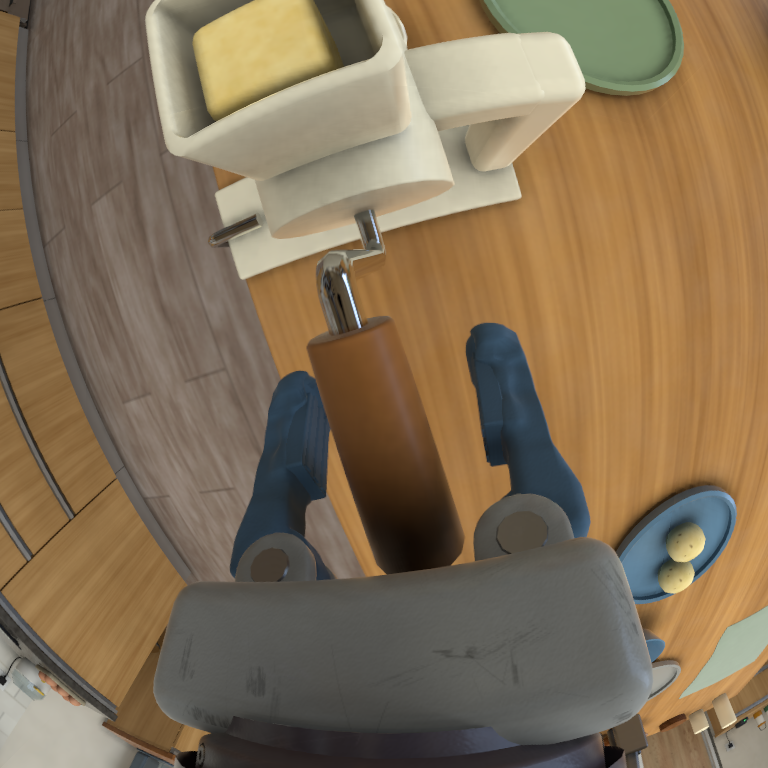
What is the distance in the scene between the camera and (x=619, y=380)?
288 mm

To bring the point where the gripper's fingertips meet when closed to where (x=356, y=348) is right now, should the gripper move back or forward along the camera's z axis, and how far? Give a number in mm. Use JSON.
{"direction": "back", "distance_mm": 57}

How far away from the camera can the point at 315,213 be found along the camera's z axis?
0.11 m

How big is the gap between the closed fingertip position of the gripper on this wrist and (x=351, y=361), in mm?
58

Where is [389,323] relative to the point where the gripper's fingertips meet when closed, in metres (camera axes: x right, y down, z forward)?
(-0.003, -0.009, -0.053)

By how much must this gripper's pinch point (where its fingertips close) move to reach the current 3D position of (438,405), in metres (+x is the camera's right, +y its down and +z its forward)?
(0.042, 0.020, 0.191)

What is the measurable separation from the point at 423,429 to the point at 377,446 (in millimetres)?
10

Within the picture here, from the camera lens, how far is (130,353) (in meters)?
1.19

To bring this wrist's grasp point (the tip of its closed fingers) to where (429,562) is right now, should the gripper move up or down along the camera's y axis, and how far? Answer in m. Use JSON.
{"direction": "down", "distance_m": 0.042}

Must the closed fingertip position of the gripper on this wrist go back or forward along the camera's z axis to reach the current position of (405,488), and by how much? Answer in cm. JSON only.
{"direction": "back", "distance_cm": 5.0}

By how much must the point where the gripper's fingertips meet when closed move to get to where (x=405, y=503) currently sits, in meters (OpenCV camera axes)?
(0.001, 0.026, -0.049)

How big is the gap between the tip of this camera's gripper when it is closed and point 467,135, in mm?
192

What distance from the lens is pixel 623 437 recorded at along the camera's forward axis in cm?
30.6

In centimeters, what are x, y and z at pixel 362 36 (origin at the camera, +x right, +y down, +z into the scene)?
(-0.6, -10.2, 7.9)

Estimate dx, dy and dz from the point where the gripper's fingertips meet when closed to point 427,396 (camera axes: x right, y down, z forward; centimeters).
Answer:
(3.2, 1.2, 19.0)

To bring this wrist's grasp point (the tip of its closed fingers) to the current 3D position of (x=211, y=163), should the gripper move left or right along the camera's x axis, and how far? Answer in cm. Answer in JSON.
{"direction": "left", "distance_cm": 4.3}

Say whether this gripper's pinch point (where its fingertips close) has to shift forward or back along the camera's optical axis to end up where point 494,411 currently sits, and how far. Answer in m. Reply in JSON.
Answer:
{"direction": "back", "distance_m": 0.037}

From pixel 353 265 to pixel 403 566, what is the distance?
0.07 meters

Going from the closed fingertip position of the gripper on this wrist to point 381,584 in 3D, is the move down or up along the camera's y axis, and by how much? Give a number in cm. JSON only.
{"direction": "down", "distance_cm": 2.9}

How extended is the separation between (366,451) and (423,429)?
0.49 inches
